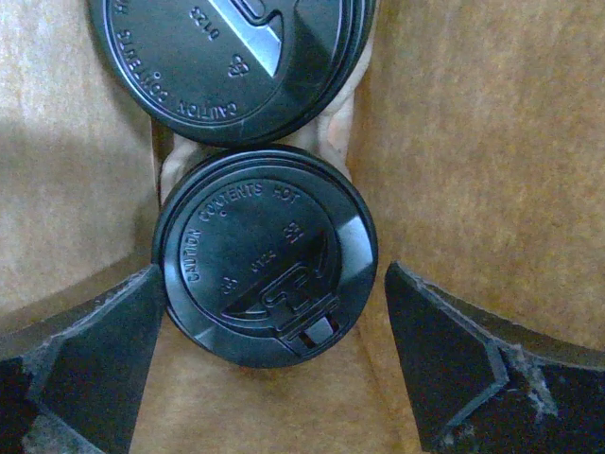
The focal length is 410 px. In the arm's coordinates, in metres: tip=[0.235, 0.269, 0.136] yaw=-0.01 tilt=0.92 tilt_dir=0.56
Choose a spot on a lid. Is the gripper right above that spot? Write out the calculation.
Lid: pixel (265, 250)
Going straight down, the gripper lands at: (274, 274)
Offset right in the image ≈ -0.006 m
Offset up in the image ≈ 0.013 m
Image right, in the arm's axes = (cos(yaw), sin(yaw)) = (cos(-0.01), sin(-0.01)) = (1.000, -0.010)
Image up, in the arm's axes = (-sin(yaw), cos(yaw)) = (0.010, 1.000)
Move = offset right × image right + offset up × image up = -0.006 × (1.000, -0.010) + 0.013 × (0.010, 1.000) = (-0.006, 0.013) m
Goal = tip + move = (0.235, 0.269) + (-0.006, 0.013) = (0.229, 0.282) m
Distance to move = √((-0.006)² + 0.013²) = 0.014 m
Lined up (within 0.02 m)? 0.014 < 0.02, so yes
